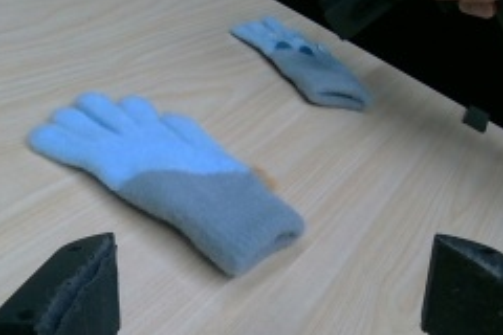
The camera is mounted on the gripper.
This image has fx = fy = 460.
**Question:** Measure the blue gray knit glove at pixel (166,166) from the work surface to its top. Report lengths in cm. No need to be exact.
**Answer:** 2 cm

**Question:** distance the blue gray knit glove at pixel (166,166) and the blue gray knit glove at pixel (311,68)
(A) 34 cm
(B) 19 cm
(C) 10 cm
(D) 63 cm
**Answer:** (B)

